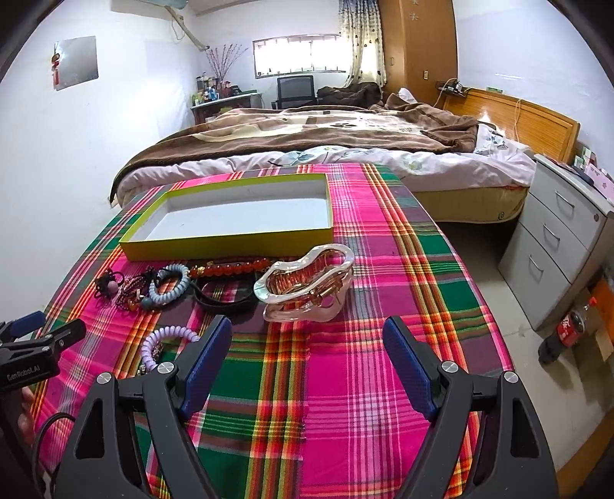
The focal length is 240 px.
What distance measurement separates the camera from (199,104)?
207.8cm

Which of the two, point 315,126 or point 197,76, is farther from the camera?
point 197,76

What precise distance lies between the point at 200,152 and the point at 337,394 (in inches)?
36.16

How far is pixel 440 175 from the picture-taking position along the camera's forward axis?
0.661 metres

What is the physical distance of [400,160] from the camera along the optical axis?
67.2cm

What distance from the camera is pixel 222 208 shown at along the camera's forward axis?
340mm

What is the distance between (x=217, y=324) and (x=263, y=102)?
302.7 centimetres

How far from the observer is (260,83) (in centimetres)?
225.7

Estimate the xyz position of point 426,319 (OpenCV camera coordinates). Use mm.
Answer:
(102, 52, 176)

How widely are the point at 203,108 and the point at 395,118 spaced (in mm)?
2120

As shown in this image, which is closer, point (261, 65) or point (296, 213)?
point (296, 213)

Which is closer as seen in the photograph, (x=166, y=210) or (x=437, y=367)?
(x=437, y=367)

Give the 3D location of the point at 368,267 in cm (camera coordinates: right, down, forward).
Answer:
(6.3, 1.0, 22.9)

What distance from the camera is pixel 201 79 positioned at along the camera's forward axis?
2040mm

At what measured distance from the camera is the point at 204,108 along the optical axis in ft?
7.124

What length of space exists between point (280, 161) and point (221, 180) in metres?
0.298

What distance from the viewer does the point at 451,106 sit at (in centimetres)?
146.3
